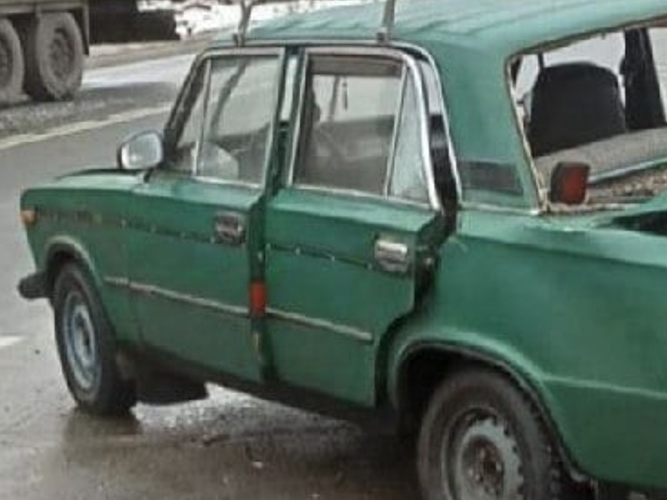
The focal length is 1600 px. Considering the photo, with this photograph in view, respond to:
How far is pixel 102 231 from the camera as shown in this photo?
6.20 meters

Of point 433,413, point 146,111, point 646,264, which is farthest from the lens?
point 146,111

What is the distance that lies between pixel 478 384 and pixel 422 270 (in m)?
0.37

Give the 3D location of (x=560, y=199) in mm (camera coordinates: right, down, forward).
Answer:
(628, -140, 4404)

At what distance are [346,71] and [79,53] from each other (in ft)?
54.4

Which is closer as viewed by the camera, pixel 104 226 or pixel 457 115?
pixel 457 115

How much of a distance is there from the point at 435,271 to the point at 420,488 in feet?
2.59

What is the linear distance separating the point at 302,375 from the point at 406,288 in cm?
71

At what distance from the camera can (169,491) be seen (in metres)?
5.64

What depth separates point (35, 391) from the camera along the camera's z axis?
701 centimetres

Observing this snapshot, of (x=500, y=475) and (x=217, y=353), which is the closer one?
(x=500, y=475)

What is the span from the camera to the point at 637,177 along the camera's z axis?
475 centimetres

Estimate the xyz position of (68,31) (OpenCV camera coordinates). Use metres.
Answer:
(-3.48, -2.86, 21.12)

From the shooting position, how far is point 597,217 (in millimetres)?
4281

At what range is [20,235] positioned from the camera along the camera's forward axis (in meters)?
10.7

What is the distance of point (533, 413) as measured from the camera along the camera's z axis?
441 centimetres

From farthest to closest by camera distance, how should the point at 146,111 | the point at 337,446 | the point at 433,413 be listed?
the point at 146,111, the point at 337,446, the point at 433,413

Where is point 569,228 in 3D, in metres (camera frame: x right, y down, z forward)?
(0.63, -0.06, 4.23)

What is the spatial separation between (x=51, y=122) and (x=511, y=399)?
14.1 meters

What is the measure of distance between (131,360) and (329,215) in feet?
5.22

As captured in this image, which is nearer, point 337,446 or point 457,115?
point 457,115

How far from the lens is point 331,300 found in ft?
16.3

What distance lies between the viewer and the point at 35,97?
20824 mm
